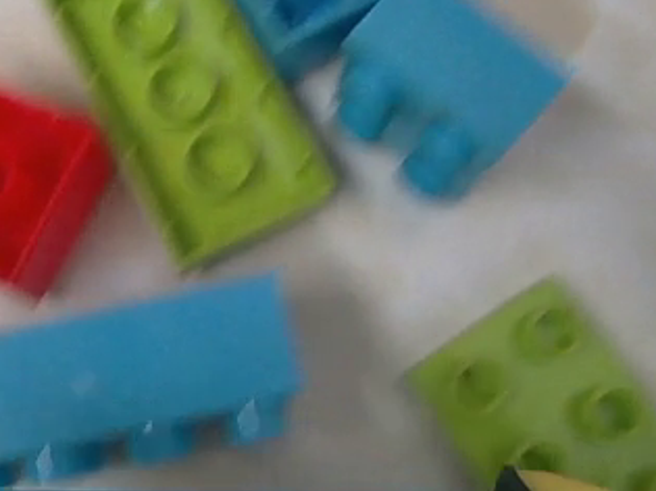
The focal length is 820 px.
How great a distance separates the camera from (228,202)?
0.495ft

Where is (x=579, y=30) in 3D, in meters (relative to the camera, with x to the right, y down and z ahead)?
(0.051, -0.044, 0.174)

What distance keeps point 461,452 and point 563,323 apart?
0.029 meters

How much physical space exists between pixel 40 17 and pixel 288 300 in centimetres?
7.9

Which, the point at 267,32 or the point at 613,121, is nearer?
the point at 267,32

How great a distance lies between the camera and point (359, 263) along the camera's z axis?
0.524ft

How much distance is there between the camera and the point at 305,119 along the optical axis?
0.164 metres

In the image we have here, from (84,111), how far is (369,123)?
5.8cm

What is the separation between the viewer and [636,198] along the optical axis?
0.550 ft

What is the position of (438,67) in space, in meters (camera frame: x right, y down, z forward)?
(0.017, -0.029, 0.136)

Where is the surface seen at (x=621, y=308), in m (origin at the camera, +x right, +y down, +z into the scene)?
(0.054, 0.012, 0.163)

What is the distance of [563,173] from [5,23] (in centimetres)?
11.8

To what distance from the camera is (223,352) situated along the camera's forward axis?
12.3cm

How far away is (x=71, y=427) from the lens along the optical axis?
118 millimetres

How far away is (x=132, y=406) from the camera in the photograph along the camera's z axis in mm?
120

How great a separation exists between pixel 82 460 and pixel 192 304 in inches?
1.20

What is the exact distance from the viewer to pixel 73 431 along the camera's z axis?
0.118m

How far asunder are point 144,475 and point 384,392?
4.6 centimetres

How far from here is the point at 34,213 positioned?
0.135 metres
